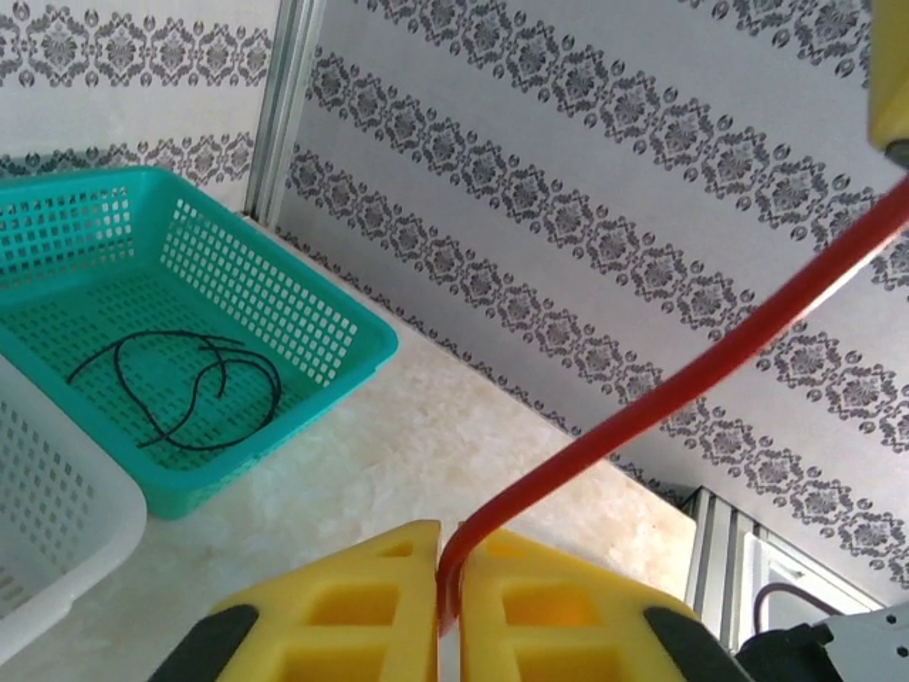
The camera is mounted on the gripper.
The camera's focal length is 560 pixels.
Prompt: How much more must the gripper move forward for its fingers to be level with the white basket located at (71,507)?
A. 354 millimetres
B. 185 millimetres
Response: B

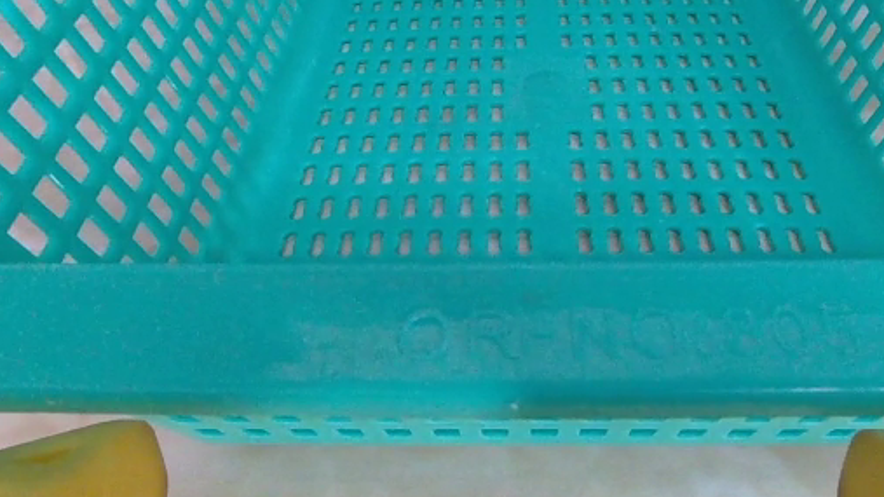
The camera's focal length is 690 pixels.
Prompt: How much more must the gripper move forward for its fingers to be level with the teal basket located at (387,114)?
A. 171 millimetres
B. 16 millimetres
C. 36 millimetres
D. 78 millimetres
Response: A

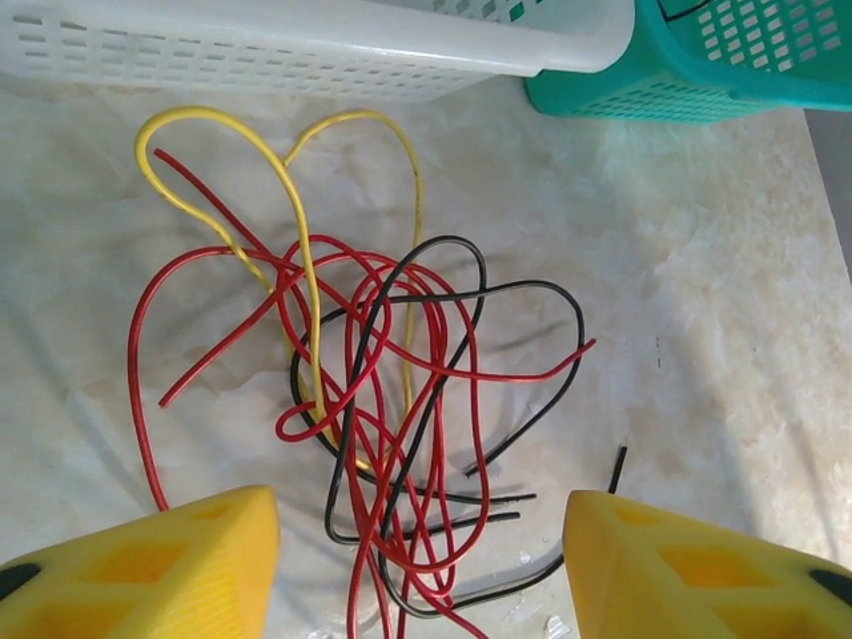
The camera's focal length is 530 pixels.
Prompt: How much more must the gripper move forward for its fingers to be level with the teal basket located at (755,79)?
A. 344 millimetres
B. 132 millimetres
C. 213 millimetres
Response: C

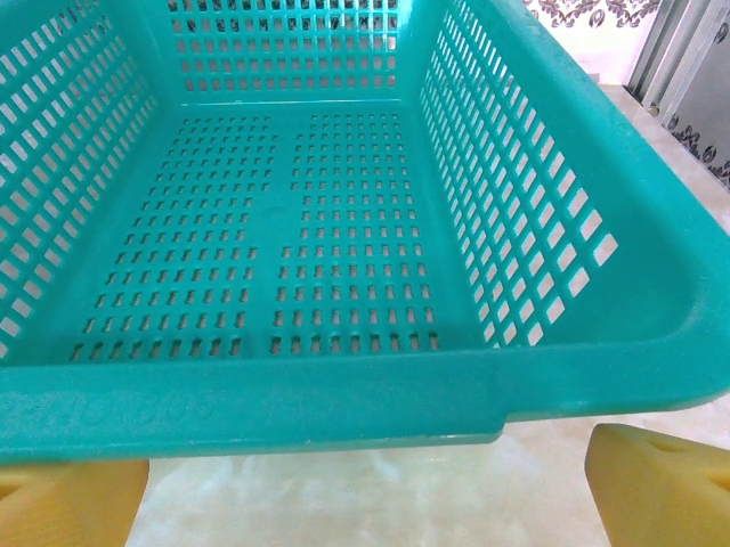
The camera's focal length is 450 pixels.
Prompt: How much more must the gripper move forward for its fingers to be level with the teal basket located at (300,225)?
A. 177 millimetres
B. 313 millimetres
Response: A

